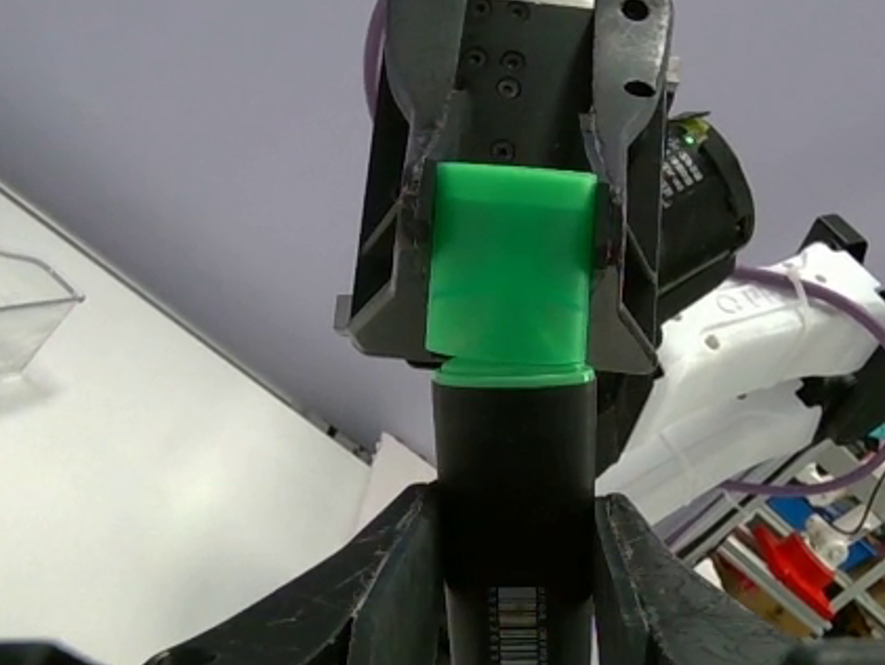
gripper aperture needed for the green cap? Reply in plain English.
My estimate is 0.026 metres.
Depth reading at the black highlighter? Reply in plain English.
The camera is 0.144 metres from the black highlighter.
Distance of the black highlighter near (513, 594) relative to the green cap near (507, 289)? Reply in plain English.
Around 0.053 metres.
